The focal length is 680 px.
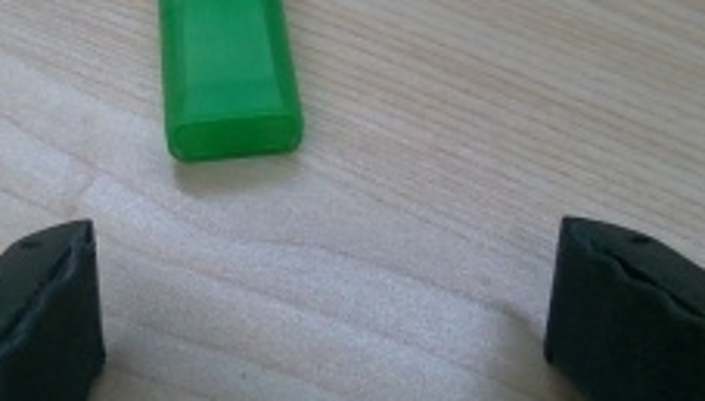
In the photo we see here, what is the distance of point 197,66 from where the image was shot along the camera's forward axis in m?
0.117

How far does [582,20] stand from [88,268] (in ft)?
0.390

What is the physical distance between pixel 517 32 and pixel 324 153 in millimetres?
53

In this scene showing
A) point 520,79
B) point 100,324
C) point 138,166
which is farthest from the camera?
point 520,79

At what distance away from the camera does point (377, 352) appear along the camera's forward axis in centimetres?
11.1

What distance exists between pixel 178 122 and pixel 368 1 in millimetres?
58

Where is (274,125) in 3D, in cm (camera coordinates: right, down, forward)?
(-1.4, -1.3, 11.7)

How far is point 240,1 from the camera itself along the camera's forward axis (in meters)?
0.125

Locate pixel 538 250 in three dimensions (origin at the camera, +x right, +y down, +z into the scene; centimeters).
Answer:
(3.2, 0.9, 12.4)

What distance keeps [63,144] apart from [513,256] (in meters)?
0.085

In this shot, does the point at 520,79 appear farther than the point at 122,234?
Yes

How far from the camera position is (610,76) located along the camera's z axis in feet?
0.479

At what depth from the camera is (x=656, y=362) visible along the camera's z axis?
7.5 cm

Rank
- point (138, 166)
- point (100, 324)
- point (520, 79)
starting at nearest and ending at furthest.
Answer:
point (100, 324) < point (138, 166) < point (520, 79)

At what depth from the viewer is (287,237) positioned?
4.67 inches

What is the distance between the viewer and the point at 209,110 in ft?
0.373

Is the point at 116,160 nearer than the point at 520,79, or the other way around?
the point at 116,160

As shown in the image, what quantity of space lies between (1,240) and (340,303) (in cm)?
6.0

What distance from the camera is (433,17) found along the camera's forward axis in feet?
0.489

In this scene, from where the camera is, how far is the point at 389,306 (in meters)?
0.115

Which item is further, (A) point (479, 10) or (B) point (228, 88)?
(A) point (479, 10)

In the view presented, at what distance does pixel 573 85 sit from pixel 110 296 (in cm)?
10.0

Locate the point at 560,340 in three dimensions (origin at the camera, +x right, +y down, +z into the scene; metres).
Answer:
(0.028, 0.019, 0.098)
